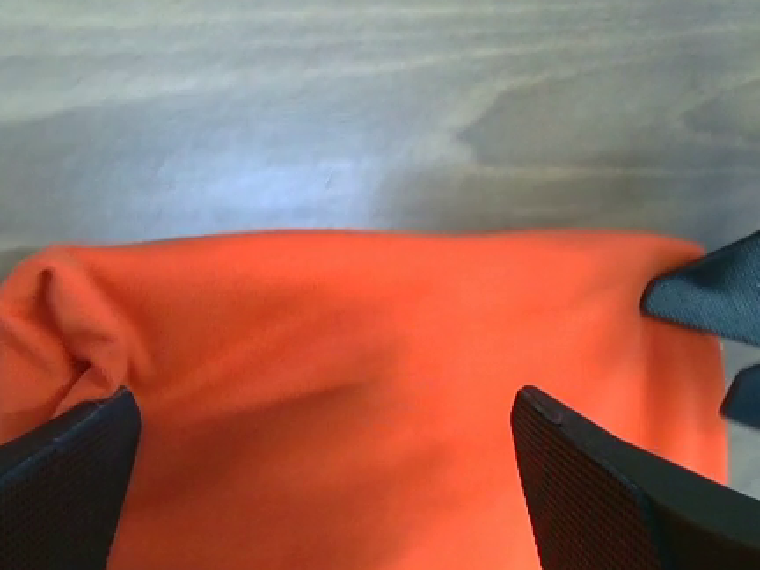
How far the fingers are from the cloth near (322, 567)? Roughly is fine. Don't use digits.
Five centimetres
